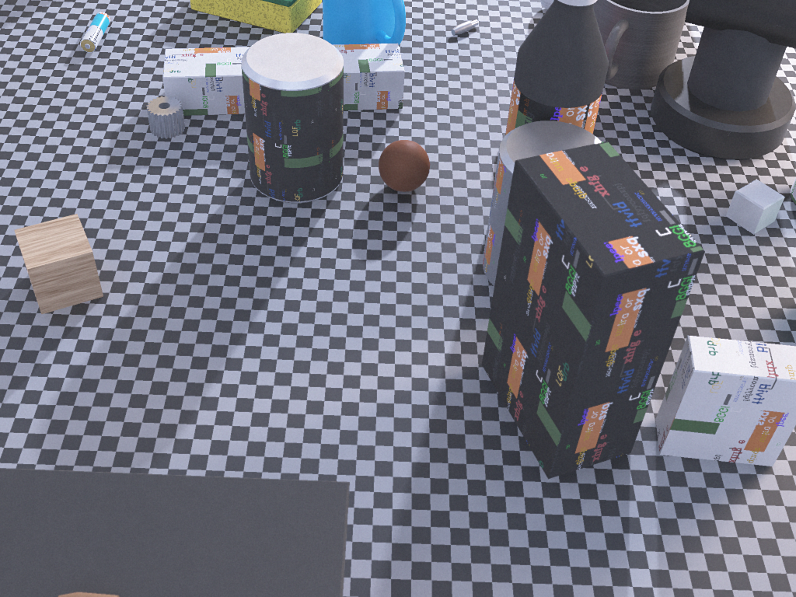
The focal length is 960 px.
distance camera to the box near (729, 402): 21.8 inches.
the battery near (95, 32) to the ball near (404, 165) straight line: 14.0 inches.
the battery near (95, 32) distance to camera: 35.0 inches.
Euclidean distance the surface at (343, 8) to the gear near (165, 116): 7.8 inches.
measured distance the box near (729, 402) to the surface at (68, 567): 14.5 inches.
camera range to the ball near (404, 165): 29.0 inches.
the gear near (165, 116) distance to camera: 31.0 inches.
